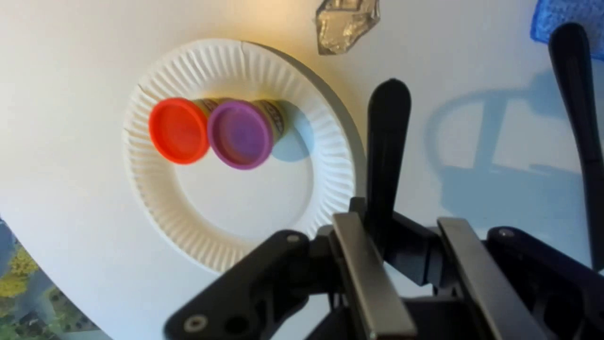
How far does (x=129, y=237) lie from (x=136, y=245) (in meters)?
0.012

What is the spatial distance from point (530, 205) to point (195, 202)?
0.296m

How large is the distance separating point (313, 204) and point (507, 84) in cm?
17.6

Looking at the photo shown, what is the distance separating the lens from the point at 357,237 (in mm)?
115

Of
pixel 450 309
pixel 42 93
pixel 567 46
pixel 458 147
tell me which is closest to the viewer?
pixel 450 309

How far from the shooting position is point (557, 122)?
0.778 ft

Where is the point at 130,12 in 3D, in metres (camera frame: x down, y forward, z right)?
(-0.136, 0.297, -0.148)

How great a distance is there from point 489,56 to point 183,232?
30.9 cm

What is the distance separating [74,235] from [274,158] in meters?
0.288

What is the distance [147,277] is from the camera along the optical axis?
0.412 m

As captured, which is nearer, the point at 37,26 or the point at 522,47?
the point at 522,47

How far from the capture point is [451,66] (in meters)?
0.244

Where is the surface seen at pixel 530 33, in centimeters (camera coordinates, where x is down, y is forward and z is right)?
(-8.9, 22.4, 14.6)

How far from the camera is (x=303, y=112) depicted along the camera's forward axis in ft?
0.922

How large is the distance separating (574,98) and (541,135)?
0.037 m

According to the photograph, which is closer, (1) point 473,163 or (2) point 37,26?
(1) point 473,163

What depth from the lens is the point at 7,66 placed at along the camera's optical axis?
352 millimetres

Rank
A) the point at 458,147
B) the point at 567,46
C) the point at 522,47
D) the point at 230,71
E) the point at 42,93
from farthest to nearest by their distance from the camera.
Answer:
the point at 42,93 > the point at 230,71 > the point at 458,147 > the point at 522,47 > the point at 567,46

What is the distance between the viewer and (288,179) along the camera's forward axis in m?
0.313

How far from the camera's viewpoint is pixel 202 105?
271mm

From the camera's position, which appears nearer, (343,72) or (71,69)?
(343,72)

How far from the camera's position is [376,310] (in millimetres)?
81

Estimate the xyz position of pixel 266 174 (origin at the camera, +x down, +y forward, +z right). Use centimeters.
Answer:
(0.2, 31.8, -3.4)
